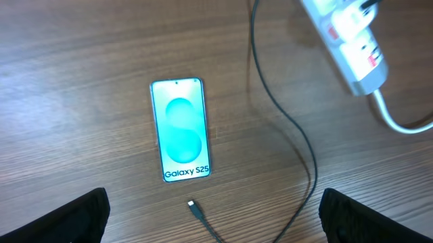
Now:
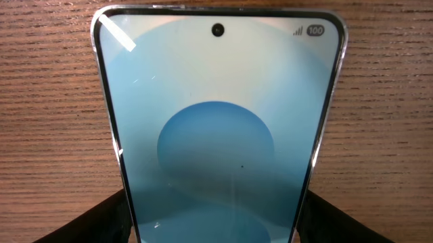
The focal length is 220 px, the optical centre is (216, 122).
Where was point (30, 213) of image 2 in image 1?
[126, 150]
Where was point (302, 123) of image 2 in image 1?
[203, 100]
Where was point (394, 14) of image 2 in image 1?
[215, 74]
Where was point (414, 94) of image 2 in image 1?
[228, 90]
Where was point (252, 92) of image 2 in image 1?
[189, 95]
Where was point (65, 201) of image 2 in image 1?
[139, 142]
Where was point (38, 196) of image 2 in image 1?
[130, 142]
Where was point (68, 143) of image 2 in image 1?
[142, 119]
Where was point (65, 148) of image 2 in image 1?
[141, 121]
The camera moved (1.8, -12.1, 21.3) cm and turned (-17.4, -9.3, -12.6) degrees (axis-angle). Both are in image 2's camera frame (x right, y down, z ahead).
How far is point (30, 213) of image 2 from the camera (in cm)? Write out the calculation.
Same point in image 1: (126, 150)
Lens distortion: small
With the camera's turn undone = (126, 150) rotated by (17.4, 9.3, 12.6) degrees = (168, 67)
Disparity in y = 67 - 213 = -146 px
Pixels from centre = 67 - 122 = -55 px
Depth = (focal length × move down - pixels from centre × move ahead) / disparity = (220 × (-12.1) - (-55) × 21.3) / (-146) = (-2662 - (-1171.5)) / (-146) = -1490.5 / (-146) = 10.2 cm
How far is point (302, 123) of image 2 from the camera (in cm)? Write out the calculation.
Same point in image 1: (203, 100)
Lens distortion: small
With the camera's turn undone = (203, 100) rotated by (17.4, 9.3, 12.6) degrees = (253, 30)
Disparity in y = 30 - 123 = -93 px
Pixels from centre = 30 - 122 = -92 px
Depth = (focal length × move down - pixels from centre × move ahead) / disparity = (220 × (-12.1) - (-92) × 21.3) / (-93) = (-2662 - (-1959.6)) / (-93) = -702.4 / (-93) = 7.6 cm
